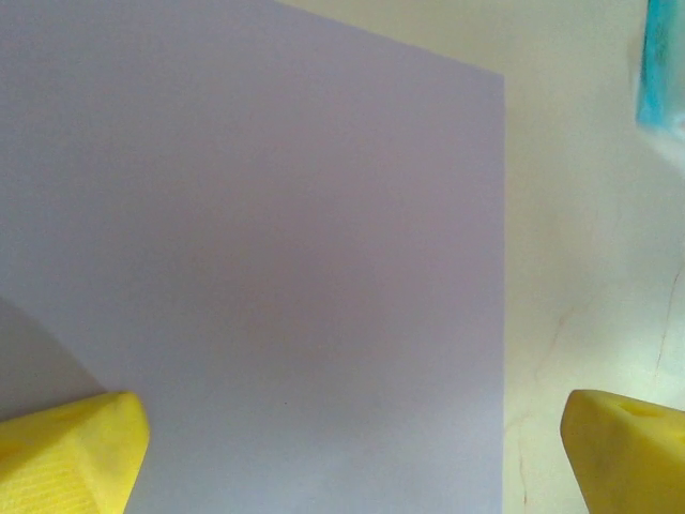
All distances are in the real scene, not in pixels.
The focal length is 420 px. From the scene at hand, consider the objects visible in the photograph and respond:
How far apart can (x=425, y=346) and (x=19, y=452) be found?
0.108 metres

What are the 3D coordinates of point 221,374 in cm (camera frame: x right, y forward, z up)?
(-3.0, 10.4, -2.9)

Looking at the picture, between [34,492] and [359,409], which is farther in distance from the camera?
[359,409]

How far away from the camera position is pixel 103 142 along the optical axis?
8.9 cm

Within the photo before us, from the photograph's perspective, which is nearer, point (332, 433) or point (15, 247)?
point (15, 247)

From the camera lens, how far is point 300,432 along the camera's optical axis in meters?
0.116

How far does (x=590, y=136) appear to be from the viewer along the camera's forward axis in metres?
0.193

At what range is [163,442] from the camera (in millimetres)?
97

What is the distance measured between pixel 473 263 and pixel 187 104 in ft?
0.351

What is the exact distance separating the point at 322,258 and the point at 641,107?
0.205m

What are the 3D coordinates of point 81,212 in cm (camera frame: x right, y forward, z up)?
(-5.5, 8.8, 0.9)

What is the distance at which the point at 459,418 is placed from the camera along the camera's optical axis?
0.494ft

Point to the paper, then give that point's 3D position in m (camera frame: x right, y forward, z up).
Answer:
[269, 258], at (-0.019, 0.110, -0.001)

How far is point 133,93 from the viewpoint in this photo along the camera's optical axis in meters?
0.092

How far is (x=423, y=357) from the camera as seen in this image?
0.140 metres

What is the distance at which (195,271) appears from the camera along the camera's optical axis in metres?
0.100

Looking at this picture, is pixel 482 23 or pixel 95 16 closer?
pixel 95 16
